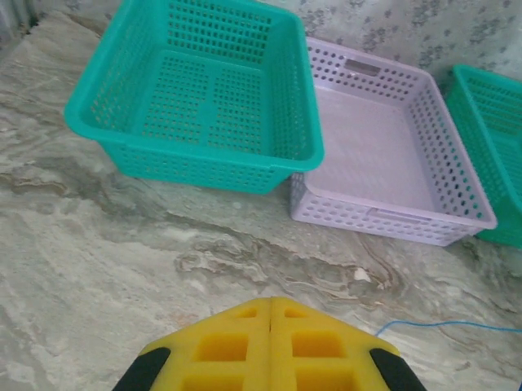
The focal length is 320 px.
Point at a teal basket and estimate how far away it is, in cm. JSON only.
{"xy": [194, 94], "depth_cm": 50.8}
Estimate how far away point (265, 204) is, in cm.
42.2
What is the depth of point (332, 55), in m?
0.560
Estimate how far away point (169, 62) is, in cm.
53.7
